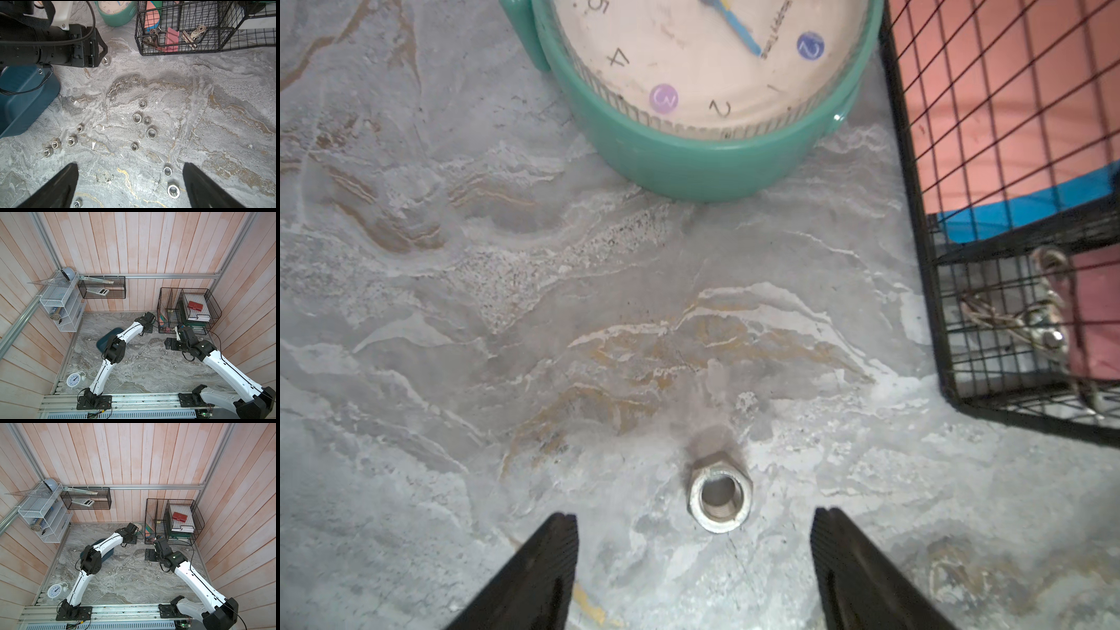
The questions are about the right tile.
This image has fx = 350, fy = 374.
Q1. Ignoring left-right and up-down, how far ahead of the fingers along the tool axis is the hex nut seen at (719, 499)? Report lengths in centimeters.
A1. 3.3 cm

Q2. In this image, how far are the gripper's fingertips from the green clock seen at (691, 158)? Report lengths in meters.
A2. 0.106 m

